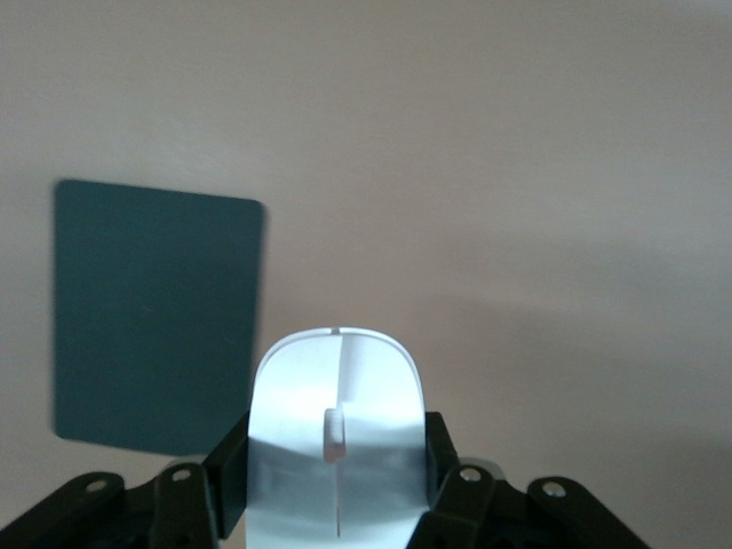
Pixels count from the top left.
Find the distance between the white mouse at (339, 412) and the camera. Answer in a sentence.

Looking through the camera, the white mouse at (339, 412) is about 0.144 m away.

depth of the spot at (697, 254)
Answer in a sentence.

Relative to the camera, the spot at (697, 254) sits at a depth of 0.302 m.

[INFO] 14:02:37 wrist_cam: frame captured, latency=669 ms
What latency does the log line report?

669 ms

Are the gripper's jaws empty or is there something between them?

There is something between them

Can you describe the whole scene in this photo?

A white computer mouse sits between the black jaws of a gripper at the bottom of the view. Behind it, a dark green rectangular mat with rounded corners lies on a plain pale surface.

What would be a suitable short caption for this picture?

White mouse in a black gripper

